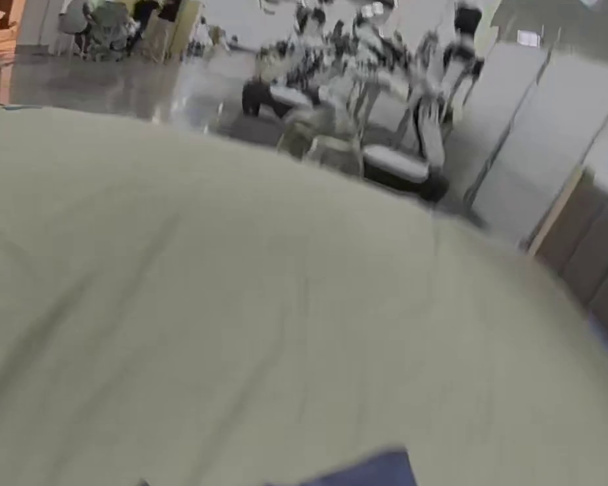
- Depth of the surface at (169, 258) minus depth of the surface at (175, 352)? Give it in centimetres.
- by 12.0 centimeters
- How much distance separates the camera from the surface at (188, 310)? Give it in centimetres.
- Depth: 36.6 centimeters.
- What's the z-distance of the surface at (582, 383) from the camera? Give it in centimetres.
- It's 52.6 centimeters away.
